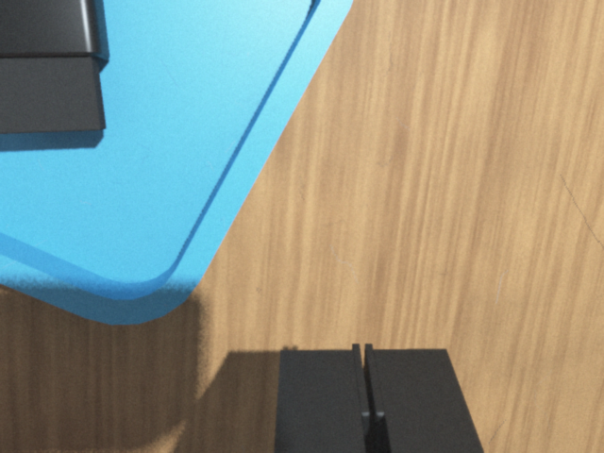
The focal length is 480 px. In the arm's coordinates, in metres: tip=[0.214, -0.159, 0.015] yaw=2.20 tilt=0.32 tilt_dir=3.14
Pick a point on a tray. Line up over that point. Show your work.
Tray: at (157, 153)
Going straight down, the gripper lands at: (323, 317)
Error right in the picture ≈ -0.039 m
Error up in the picture ≈ 0.046 m
Picture right, in the arm's axes = (cos(yaw), sin(yaw)) = (cos(2.20), sin(2.20)) = (-0.589, 0.808)
Picture up, in the arm's axes = (-sin(yaw), cos(yaw)) = (-0.808, -0.589)
Move = error right × picture right + error up × picture up = -0.039 × (-0.589, 0.808) + 0.046 × (-0.808, -0.589) = (-0.014, -0.059) m
Target = tip + move = (0.214, -0.159) + (-0.014, -0.059) = (0.200, -0.218) m
Length of the move = √((-0.014)² + (-0.059)²) = 0.061 m
Lined up to begin with (within 0.02 m)? 0.061 ≥ 0.02, so no
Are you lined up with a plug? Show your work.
Plug: at (52, 65)
Going straight down, the gripper lands at: (323, 317)
Error right in the picture ≈ -0.056 m
Error up in the picture ≈ 0.064 m
Picture right, in the arm's axes = (cos(yaw), sin(yaw)) = (cos(2.20), sin(2.20)) = (-0.589, 0.808)
Picture up, in the arm's axes = (-sin(yaw), cos(yaw)) = (-0.808, -0.589)
Move = error right × picture right + error up × picture up = -0.056 × (-0.589, 0.808) + 0.064 × (-0.808, -0.589) = (-0.019, -0.083) m
Target = tip + move = (0.214, -0.159) + (-0.019, -0.083) = (0.195, -0.242) m
Length of the move = √((-0.019)² + (-0.083)²) = 0.085 m
Lined up (within 0.02 m)? 0.085 ≥ 0.02, so no
